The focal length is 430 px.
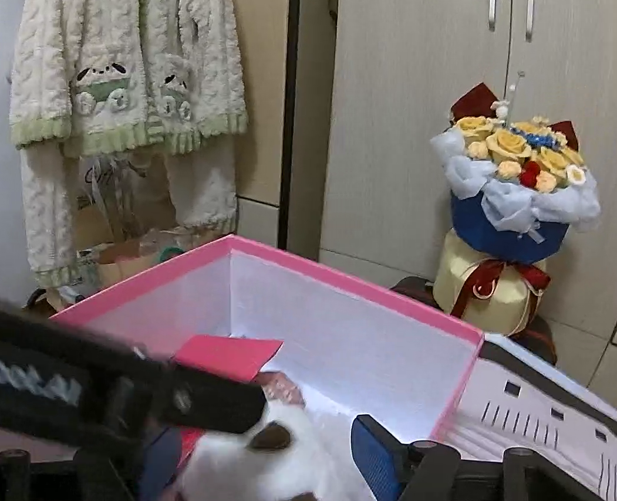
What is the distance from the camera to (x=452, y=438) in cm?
30.9

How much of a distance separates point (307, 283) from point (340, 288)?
1.04 inches

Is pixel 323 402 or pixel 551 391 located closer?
pixel 323 402

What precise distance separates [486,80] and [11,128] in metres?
0.921

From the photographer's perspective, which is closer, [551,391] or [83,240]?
[551,391]

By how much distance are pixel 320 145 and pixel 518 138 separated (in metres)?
0.660

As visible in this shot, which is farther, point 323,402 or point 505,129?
point 505,129

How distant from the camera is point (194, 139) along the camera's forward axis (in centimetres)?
102.2

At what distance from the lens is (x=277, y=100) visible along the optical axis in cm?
109.1

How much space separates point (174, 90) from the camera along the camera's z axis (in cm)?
93.6

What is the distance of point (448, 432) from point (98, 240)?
4.415ft

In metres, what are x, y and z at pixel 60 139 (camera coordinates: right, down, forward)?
(-0.485, -0.244, 0.759)

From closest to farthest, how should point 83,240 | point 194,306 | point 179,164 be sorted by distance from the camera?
point 194,306 → point 179,164 → point 83,240

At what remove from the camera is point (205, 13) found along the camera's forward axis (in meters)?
0.914

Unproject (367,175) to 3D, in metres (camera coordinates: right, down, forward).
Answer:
(0.128, -0.164, 0.937)

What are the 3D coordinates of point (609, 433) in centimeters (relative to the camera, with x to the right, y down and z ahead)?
(30.7, 16.2, 33.2)

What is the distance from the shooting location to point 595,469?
28.2 cm

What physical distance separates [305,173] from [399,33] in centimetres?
49.8

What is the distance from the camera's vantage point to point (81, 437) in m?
0.066

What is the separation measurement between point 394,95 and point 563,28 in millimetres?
388

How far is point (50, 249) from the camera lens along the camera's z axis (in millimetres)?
862

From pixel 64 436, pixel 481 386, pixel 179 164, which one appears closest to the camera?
pixel 64 436

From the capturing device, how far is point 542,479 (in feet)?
0.239
